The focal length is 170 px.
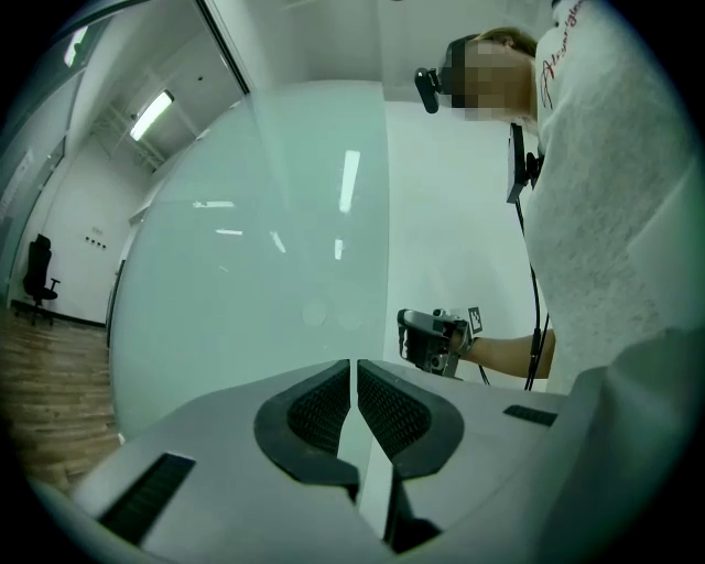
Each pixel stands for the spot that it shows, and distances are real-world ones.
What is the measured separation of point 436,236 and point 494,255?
0.21 meters

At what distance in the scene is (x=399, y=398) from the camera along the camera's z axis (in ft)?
0.22

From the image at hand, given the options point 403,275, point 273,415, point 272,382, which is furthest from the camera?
point 403,275

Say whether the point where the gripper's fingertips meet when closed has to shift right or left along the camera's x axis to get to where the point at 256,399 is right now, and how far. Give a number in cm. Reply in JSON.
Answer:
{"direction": "left", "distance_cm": 5.0}

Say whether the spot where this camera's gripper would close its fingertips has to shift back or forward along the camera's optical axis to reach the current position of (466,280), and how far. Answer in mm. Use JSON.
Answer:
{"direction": "forward", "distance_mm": 356}

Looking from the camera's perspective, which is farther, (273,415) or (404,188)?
(404,188)

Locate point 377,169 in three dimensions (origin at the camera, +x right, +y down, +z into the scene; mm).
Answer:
(99, -439, 584)

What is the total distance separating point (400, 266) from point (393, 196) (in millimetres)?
269

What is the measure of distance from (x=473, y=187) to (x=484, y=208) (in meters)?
0.10

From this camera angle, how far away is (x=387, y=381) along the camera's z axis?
7.7cm

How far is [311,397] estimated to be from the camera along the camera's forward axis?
0.07 meters

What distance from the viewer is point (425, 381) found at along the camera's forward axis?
72 mm

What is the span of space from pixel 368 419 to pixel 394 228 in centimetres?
52.7

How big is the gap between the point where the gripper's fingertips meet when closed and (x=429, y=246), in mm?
490

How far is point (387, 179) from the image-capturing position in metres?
0.58

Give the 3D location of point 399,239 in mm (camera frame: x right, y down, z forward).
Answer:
(151, -130, 518)

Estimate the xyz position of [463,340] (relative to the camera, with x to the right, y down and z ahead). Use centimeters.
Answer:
(20.6, 11.4, 26.7)

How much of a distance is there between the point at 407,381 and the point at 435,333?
225 millimetres

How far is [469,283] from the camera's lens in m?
0.46

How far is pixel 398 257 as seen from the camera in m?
0.50

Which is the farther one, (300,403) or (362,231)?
(362,231)

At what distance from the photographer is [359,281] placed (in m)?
0.49

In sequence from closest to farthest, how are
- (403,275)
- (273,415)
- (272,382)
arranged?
(273,415), (272,382), (403,275)

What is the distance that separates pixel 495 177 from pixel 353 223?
61.4cm

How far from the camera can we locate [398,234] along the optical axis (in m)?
0.52

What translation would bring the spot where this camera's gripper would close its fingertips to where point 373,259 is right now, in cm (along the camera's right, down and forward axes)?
(5.9, -11.7, 39.8)
